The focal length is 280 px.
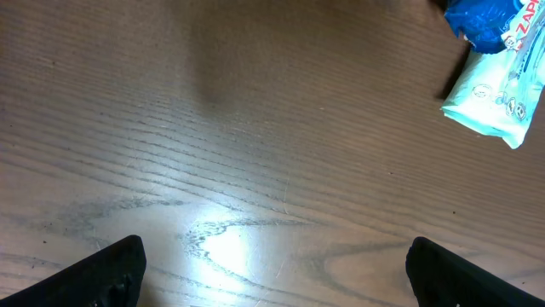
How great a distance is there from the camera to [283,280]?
0.253m

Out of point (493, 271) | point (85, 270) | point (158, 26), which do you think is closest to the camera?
point (85, 270)

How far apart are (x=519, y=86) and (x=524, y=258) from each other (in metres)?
0.206

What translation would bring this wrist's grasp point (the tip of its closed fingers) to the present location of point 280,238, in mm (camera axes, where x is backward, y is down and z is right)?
(-146, 40, 6)

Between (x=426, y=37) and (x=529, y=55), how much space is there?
0.074 m

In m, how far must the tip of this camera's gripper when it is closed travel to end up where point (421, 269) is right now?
0.048

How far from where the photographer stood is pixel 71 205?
0.204 meters

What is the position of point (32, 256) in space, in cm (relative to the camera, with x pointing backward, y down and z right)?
(-20.9, 7.8, -18.5)

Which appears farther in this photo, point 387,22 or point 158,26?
point 387,22

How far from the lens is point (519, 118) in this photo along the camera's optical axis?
0.218 metres

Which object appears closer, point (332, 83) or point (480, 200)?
point (332, 83)

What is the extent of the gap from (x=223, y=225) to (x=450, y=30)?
24.2 cm

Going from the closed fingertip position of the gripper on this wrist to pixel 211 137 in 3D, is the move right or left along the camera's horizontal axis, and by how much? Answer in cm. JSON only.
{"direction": "left", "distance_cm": 4.7}

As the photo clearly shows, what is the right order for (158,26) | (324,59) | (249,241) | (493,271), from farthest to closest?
(493,271) > (249,241) > (324,59) > (158,26)

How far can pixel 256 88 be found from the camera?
206mm

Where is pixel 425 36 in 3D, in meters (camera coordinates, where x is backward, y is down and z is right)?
(-0.217, -0.094, 0.120)

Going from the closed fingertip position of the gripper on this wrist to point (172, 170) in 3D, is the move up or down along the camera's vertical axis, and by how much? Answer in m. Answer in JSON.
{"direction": "up", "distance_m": 0.021}

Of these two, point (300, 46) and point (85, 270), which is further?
point (300, 46)

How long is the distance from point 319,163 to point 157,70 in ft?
0.463

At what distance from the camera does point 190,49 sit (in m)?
0.191

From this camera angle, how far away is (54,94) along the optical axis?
184 millimetres

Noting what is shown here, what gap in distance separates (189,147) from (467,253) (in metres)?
0.296

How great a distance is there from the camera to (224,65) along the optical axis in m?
0.198

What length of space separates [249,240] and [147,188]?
0.093m

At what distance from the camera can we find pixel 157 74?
7.54 inches

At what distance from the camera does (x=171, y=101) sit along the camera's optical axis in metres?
0.198

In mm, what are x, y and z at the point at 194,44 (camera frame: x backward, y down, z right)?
(-191, -76, -55)
